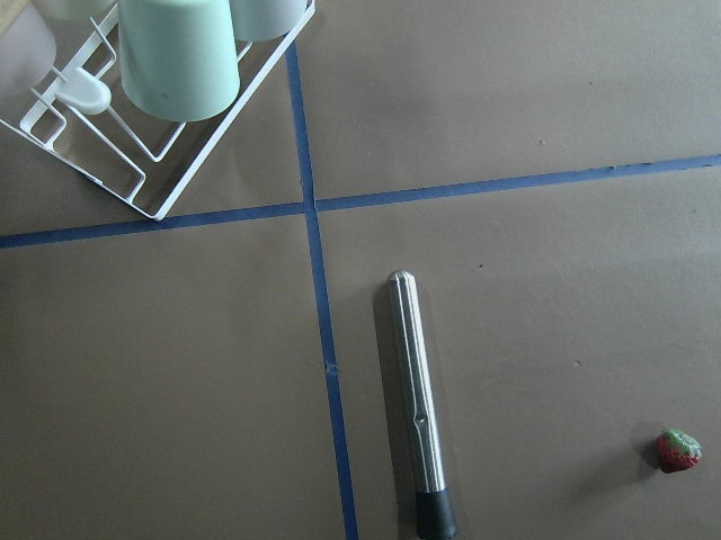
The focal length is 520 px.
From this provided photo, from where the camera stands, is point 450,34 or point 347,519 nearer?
point 347,519

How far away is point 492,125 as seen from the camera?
0.451 meters

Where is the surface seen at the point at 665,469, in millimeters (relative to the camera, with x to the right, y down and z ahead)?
(248, 161, 426)

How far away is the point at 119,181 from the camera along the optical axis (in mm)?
422

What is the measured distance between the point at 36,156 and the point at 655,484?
57.3 cm

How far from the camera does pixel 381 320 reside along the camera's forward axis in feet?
1.408

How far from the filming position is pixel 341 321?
427mm

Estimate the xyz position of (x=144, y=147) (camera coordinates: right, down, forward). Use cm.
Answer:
(-16.0, -9.3, 38.7)

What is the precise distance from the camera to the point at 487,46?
0.457 m

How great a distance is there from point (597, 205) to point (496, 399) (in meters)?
0.189

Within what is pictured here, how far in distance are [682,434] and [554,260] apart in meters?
0.172

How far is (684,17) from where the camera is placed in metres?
0.473

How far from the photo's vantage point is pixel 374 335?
0.428m

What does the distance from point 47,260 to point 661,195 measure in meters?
0.515

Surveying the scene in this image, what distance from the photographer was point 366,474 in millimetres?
417

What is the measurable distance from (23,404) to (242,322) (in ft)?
0.584

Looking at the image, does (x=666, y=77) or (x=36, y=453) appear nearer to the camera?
(x=36, y=453)

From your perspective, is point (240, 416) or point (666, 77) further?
point (666, 77)

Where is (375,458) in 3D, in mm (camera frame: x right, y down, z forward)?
(12, 148, 419)

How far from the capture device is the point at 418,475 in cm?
40.4

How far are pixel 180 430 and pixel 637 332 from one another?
383 millimetres
